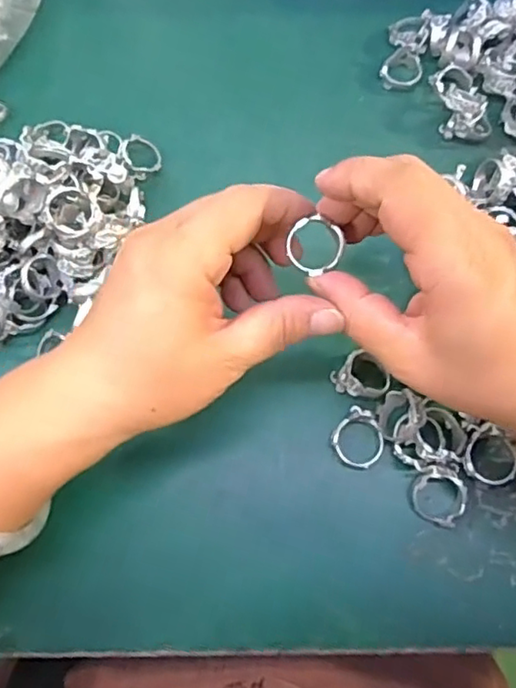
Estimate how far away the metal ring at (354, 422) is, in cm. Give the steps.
Opposite edges: (376, 417), (341, 463)
Real size ≈ 2.9 cm
Size in pixels = √((376 − 341)² + (463 − 417)²) = 58 px
Focal length ≈ 590 px
Depth = focal length × real size / size in pixels = 590 × 2.9 / 58 = 29.5 cm
